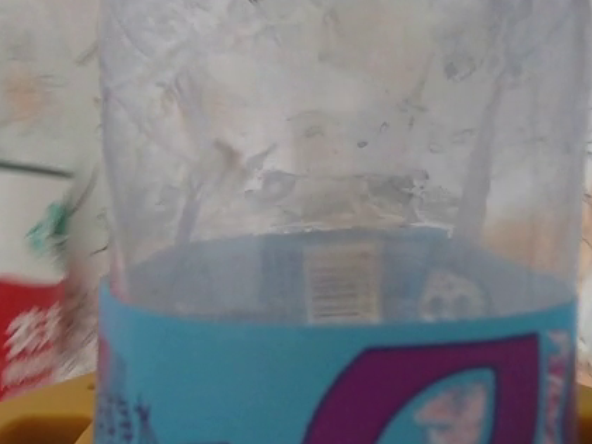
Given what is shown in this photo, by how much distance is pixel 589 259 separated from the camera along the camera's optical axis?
15.5 cm

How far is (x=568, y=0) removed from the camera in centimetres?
15.0

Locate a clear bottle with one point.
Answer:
(342, 127)

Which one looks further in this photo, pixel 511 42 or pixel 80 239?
pixel 80 239

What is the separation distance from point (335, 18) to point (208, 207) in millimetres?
66

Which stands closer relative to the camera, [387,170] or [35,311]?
[35,311]

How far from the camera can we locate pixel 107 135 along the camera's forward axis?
0.557ft

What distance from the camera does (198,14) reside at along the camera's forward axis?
16.0cm

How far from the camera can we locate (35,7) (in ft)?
0.560

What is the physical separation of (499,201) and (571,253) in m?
0.025

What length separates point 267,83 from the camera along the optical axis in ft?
0.527

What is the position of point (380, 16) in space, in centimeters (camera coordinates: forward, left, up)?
(15.6, -2.5, 6.0)

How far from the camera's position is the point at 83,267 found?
0.576ft

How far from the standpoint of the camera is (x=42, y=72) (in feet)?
0.565

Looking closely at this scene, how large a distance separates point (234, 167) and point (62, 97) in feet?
0.200

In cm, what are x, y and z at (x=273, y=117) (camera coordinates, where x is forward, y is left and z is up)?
(16.1, 0.7, 3.1)
